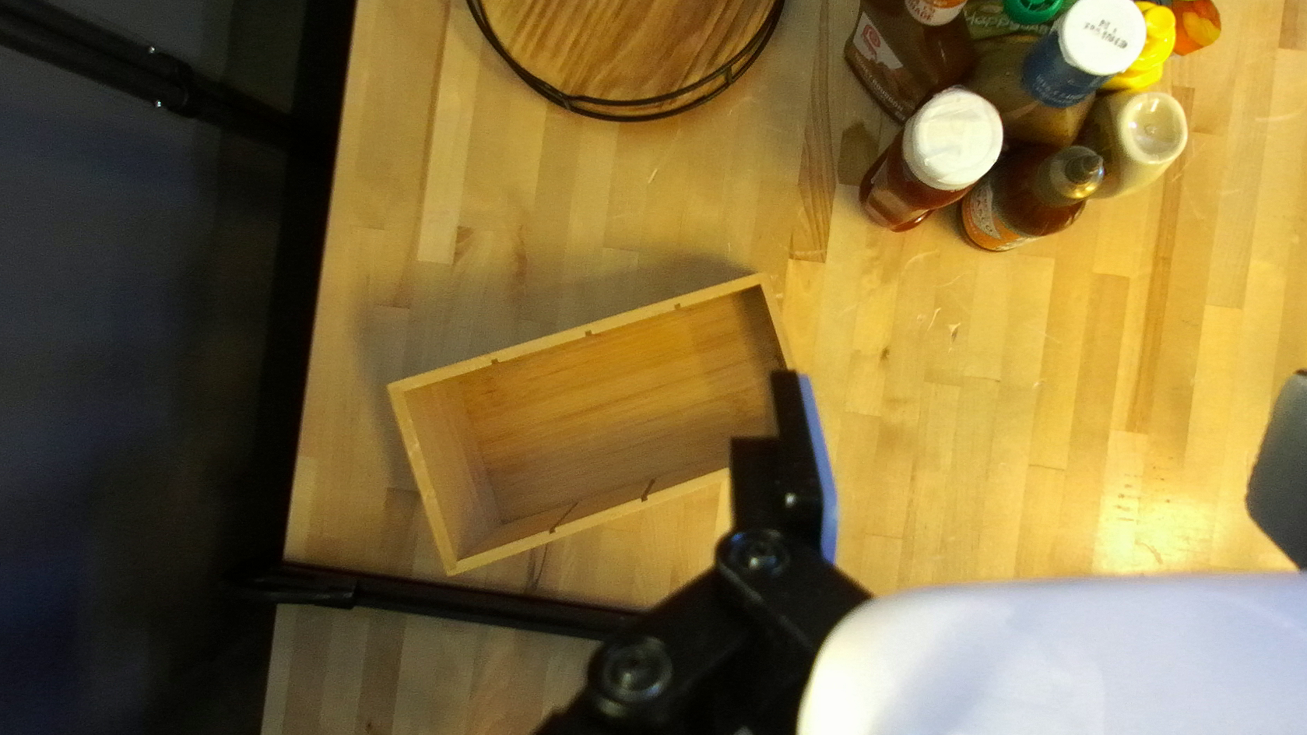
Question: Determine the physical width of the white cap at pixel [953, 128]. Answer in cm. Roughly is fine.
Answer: Around 6 cm.

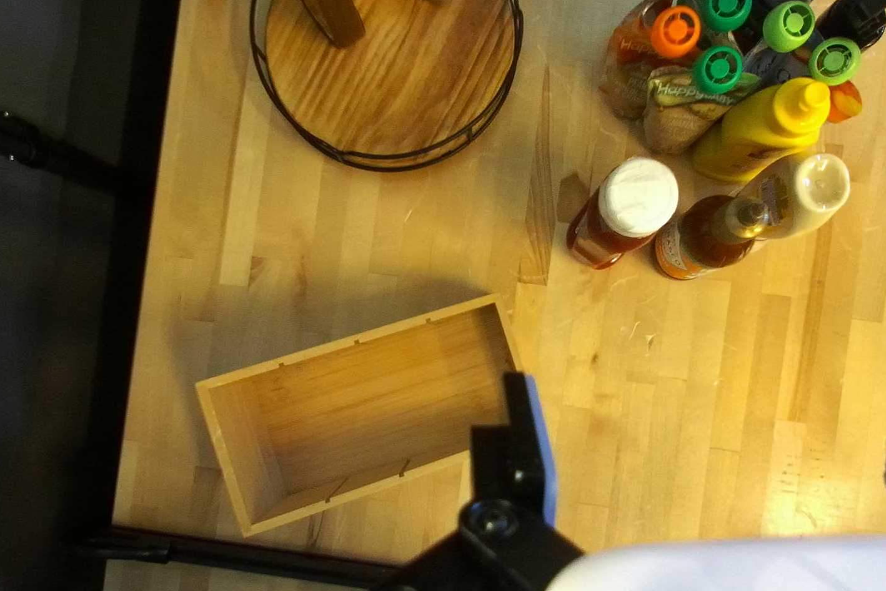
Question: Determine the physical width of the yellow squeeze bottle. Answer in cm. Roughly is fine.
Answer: Around 5 cm.

